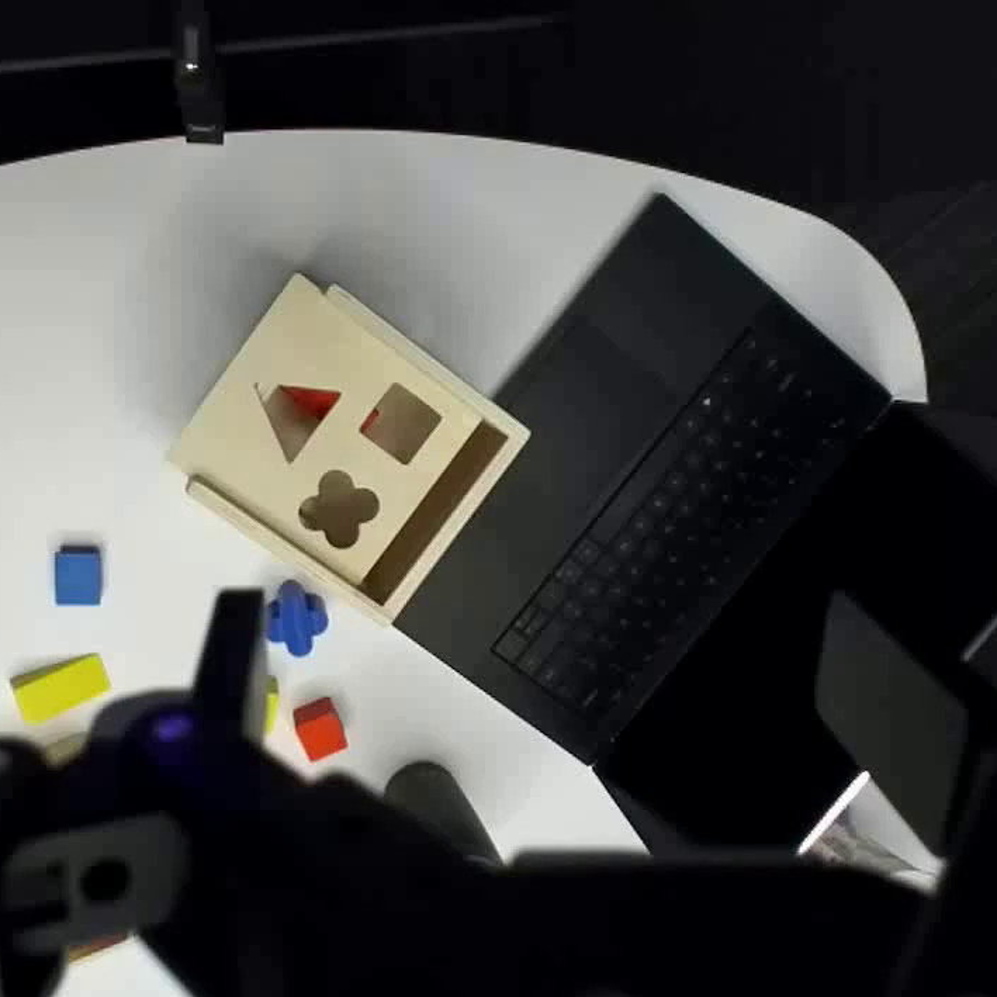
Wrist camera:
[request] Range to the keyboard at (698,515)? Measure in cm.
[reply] 73.8 cm from the camera.
